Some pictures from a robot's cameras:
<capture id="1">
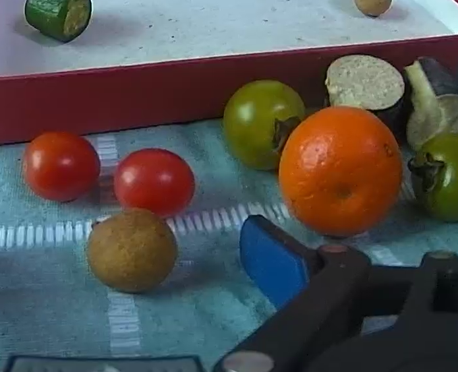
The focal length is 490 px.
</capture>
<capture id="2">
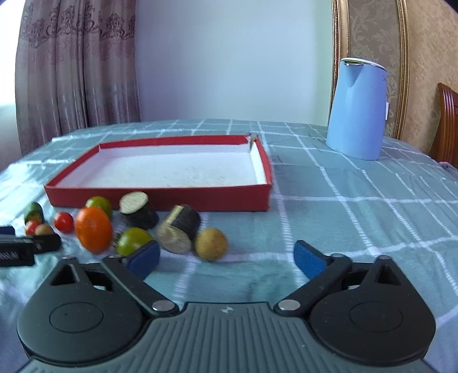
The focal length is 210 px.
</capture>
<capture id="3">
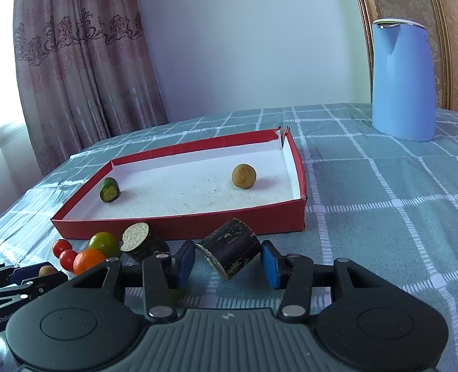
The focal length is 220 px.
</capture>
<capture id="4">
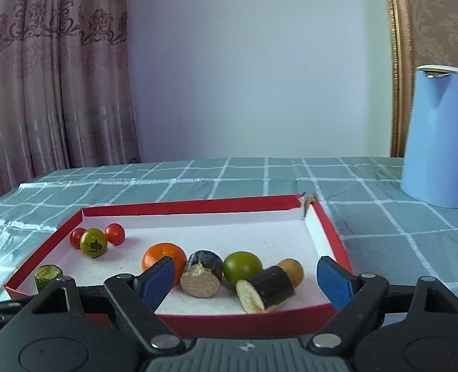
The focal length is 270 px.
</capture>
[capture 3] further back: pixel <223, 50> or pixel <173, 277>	Pixel <223, 50>.
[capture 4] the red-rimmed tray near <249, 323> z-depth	16.9 cm.
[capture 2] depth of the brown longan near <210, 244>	17.1 cm.
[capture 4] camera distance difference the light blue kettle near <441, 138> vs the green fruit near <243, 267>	10.8 cm.
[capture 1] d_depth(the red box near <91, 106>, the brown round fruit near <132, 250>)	4.9 cm.
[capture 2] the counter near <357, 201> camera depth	26.1 cm.
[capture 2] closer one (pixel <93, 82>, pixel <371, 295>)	Pixel <371, 295>.
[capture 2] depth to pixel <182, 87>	118.3 cm.
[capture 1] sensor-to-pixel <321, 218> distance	16.3 cm.
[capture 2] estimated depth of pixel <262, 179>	28.7 cm.
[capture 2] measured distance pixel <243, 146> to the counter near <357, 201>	22.5 cm.
